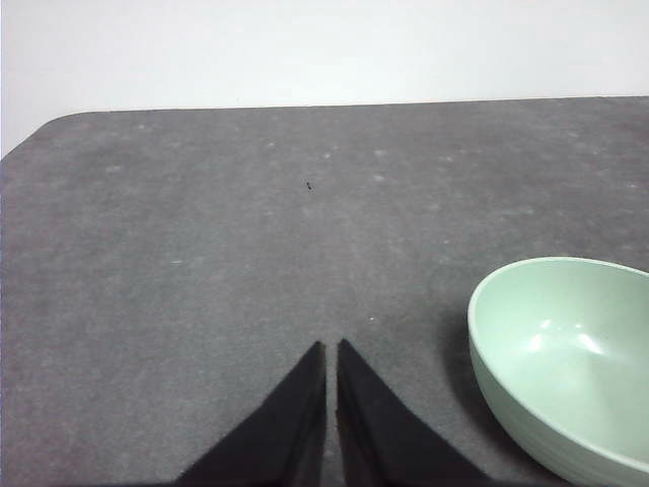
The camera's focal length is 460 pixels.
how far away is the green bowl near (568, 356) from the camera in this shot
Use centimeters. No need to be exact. I'd say 28cm.
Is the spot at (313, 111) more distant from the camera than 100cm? nope
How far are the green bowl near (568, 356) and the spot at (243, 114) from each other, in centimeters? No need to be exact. My estimate is 55cm.
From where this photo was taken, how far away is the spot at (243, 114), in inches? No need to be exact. Looks like 27in.
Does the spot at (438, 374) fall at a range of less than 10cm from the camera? nope
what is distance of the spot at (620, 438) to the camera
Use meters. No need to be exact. About 0.23m from the camera.
